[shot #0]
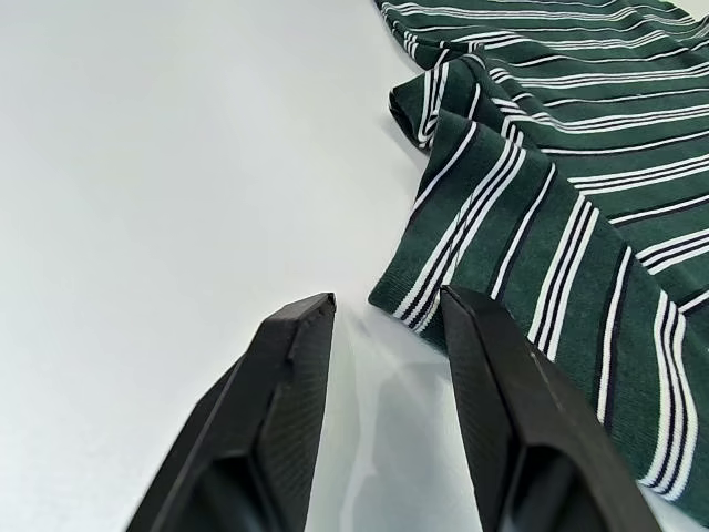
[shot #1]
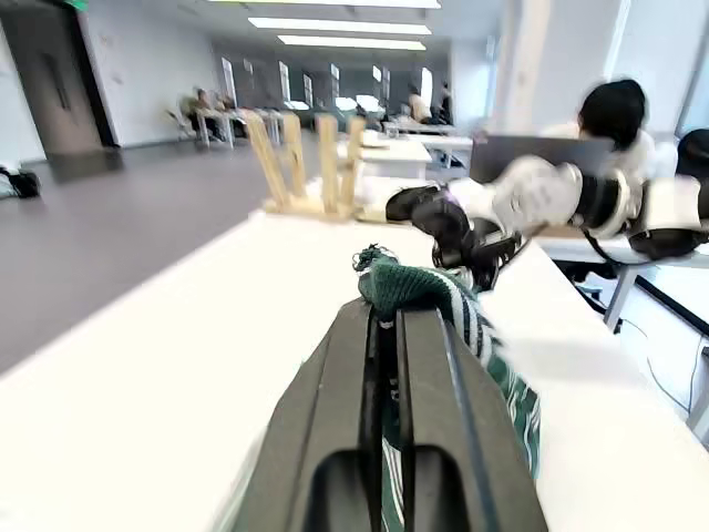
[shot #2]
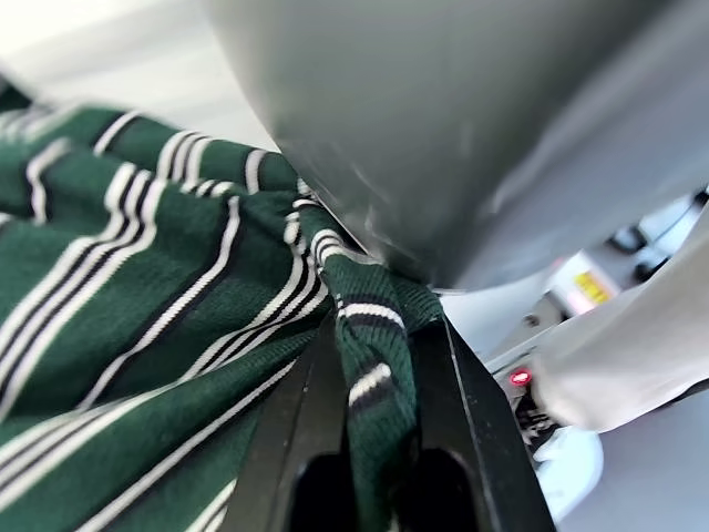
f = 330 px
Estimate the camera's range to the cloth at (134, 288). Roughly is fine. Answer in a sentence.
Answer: It's about 8 centimetres away.
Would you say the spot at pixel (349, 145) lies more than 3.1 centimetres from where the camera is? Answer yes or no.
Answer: yes
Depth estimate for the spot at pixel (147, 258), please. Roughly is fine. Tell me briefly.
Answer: 9 centimetres from the camera.
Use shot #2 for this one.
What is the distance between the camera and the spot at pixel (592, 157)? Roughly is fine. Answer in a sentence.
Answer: It's about 6 centimetres away.
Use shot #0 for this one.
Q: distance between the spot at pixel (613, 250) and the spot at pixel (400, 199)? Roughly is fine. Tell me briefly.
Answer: Roughly 8 centimetres in a straight line.
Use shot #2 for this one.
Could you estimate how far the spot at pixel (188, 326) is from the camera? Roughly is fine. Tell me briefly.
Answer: Around 9 centimetres.
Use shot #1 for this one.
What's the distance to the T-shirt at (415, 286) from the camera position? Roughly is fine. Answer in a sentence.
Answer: It's 8 centimetres away.
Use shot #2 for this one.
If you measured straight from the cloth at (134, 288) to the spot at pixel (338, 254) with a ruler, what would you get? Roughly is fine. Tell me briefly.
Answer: About 5 centimetres.
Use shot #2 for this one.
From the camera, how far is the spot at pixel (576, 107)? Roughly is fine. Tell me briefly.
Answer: Estimated at 5 centimetres.
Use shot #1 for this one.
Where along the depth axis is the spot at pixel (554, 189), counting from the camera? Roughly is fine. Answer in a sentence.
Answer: I'd estimate 33 centimetres.
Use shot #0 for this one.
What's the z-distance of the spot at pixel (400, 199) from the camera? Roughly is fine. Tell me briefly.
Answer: Estimated at 14 centimetres.
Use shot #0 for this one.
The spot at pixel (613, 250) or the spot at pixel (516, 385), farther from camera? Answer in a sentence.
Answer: That's the spot at pixel (613, 250).
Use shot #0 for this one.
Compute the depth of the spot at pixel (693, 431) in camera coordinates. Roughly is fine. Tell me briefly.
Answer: Maybe 10 centimetres.
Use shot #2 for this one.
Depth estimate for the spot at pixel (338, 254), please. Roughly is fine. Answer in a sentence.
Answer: Its depth is about 8 centimetres.
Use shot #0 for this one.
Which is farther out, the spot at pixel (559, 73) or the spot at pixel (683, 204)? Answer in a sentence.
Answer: It's the spot at pixel (559, 73).
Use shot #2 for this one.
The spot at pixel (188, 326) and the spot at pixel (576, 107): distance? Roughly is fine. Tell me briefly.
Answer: Approximately 9 centimetres.
